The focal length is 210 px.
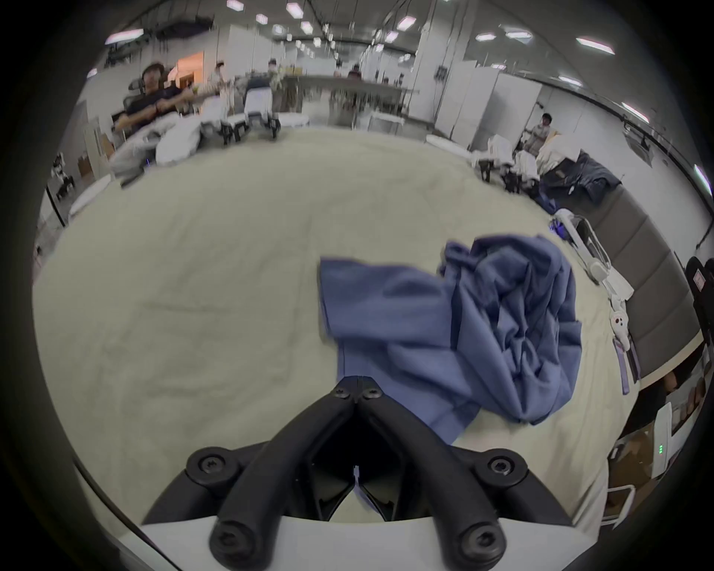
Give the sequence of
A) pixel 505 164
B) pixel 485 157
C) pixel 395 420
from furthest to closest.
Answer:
pixel 485 157 > pixel 505 164 > pixel 395 420

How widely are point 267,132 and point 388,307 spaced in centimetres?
75.9

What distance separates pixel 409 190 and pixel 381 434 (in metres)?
0.423

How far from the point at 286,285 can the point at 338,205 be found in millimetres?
168

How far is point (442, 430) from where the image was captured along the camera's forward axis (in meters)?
0.140

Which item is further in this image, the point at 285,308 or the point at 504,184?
the point at 504,184

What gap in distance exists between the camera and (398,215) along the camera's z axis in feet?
1.056

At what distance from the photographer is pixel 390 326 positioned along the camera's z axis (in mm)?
175

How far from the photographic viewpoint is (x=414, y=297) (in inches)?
7.55

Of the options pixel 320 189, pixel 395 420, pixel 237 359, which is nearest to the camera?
pixel 395 420

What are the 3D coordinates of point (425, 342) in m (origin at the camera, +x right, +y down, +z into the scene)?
(0.056, 0.048, 0.166)

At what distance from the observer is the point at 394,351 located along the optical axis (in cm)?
16.5

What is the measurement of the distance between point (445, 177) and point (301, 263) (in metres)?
0.488

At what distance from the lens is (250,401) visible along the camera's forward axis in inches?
5.26

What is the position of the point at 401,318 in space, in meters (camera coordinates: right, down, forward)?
(0.038, 0.028, 0.179)

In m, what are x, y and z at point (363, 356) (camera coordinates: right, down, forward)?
(0.005, 0.060, 0.173)

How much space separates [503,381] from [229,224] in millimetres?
360

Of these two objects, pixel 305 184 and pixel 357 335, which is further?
pixel 305 184

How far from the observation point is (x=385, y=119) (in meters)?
1.429

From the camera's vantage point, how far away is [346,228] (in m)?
0.278

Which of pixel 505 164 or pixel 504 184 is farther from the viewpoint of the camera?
pixel 504 184

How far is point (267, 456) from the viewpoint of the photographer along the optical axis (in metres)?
0.047

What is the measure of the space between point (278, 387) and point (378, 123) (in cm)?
197.9
